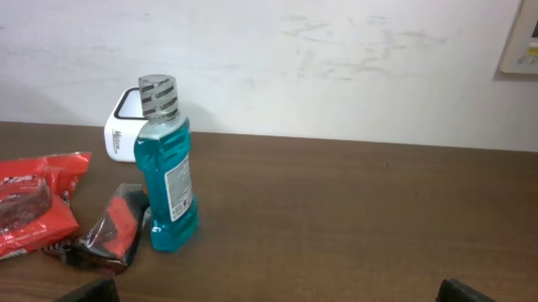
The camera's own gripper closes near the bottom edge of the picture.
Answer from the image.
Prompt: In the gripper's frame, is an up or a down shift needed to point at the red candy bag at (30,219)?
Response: down

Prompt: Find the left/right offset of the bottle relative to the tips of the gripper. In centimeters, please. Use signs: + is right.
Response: -10.0

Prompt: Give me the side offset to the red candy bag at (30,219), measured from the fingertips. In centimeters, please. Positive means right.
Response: -24.7

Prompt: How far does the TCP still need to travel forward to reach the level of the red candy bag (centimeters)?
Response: 20.4

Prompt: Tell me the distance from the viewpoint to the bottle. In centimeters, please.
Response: 28.7

